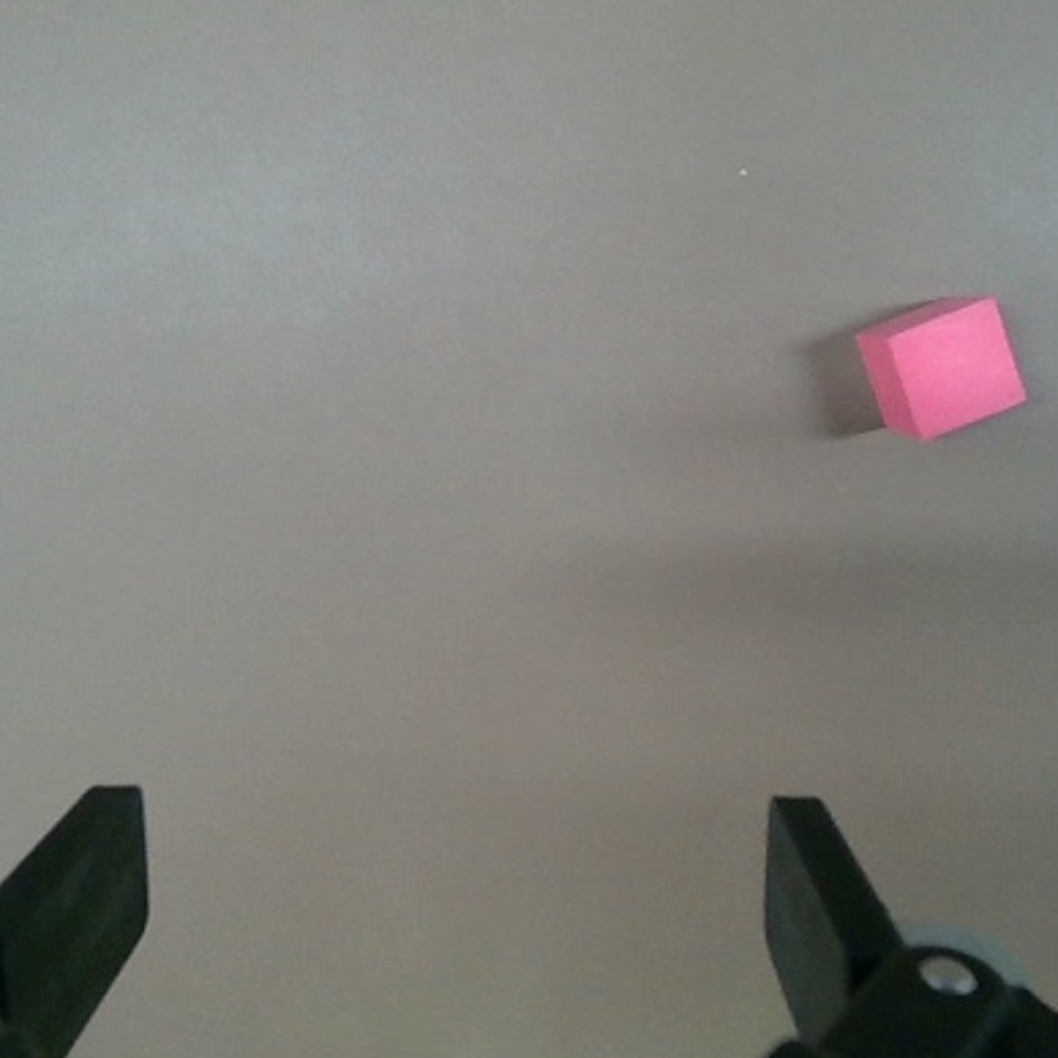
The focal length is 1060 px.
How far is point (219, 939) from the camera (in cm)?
68.1
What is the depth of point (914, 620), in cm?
63.7
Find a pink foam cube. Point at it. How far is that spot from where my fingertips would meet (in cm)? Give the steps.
Where the fingertips would meet: at (457, 855), depth ≈ 16.4 cm
Pink foam cube: at (942, 369), depth ≈ 55.7 cm
Ahead = object depth - fingertip depth = 55.7 - 16.4 = 39.3 cm
Right of the fingertips ≈ 23.1 cm
Down from the fingertips ≈ -10.8 cm
Straight-line distance = √(ahead² + right² + down²) = √(39.3² + 23.1² + (-10.8)²) = 46.8 cm
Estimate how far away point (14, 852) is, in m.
0.676
